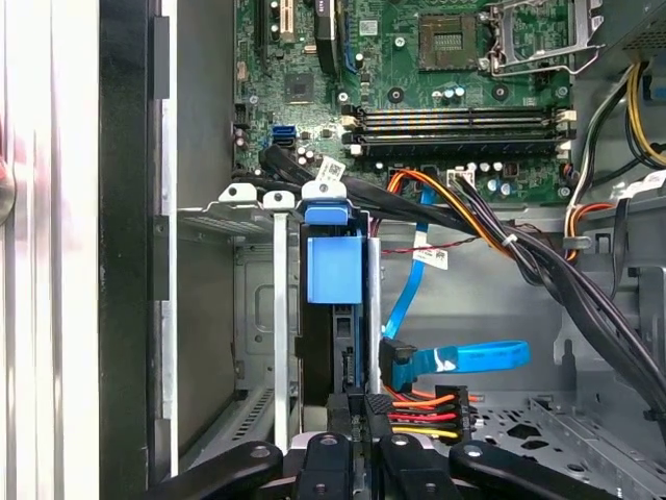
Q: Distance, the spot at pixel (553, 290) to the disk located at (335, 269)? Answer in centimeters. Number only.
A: 14.0
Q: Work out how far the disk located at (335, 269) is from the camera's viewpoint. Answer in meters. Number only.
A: 0.162
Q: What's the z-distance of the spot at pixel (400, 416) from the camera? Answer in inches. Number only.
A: 6.6
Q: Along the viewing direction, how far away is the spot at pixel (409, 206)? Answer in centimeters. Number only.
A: 24.2
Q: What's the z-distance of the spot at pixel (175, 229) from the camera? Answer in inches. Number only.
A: 6.2
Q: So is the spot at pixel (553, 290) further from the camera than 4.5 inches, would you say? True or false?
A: True
